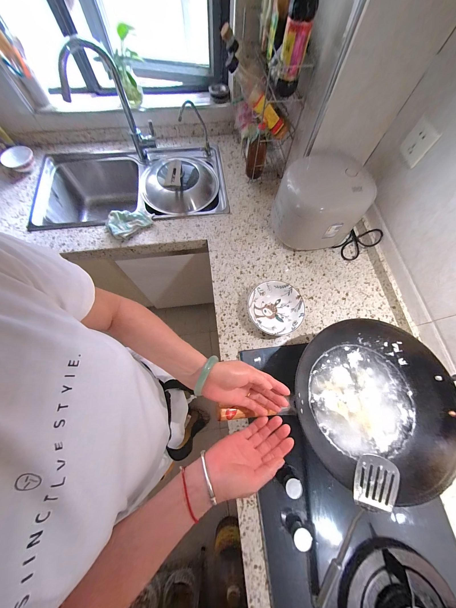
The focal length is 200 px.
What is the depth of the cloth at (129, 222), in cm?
75.4
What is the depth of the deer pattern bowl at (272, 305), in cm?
64.6
